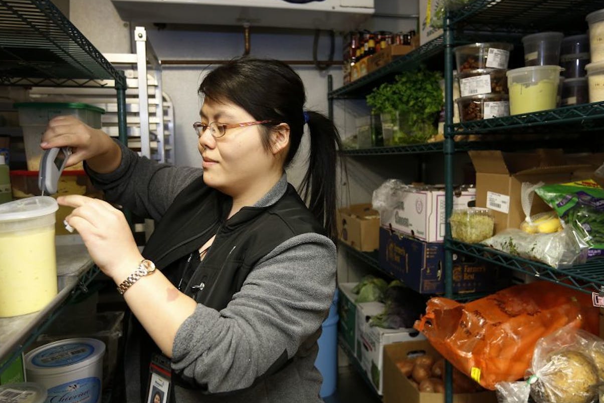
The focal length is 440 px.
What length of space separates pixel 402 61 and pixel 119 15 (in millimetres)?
1538

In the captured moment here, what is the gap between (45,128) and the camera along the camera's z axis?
55.3 inches

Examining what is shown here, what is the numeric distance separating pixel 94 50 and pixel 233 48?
1.68m

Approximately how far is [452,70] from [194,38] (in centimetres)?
168

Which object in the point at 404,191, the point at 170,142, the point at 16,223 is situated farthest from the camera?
the point at 170,142

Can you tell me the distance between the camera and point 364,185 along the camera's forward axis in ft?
10.1

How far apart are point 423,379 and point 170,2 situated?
6.97 feet

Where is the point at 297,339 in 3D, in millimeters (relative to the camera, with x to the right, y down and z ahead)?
(-8, 291, 936)

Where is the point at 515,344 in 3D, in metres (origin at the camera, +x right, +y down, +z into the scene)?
(0.70, 0.47, 1.43)

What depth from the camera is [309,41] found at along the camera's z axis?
2.89 m

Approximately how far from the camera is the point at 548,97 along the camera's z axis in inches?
54.7

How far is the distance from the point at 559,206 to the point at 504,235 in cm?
22

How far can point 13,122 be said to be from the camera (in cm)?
192

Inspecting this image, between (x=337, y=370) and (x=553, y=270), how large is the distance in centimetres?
178

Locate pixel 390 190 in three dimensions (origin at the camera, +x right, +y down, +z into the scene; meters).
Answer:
(0.45, -0.06, 2.23)

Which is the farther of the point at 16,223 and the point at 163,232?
the point at 163,232

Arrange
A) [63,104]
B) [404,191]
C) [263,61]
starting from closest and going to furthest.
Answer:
[263,61], [63,104], [404,191]

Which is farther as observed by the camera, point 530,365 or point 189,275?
point 530,365

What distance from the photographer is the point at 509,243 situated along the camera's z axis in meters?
1.46

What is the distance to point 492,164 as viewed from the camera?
165cm

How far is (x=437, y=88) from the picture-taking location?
209 cm

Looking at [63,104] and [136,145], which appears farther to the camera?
[136,145]

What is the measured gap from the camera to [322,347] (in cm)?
257
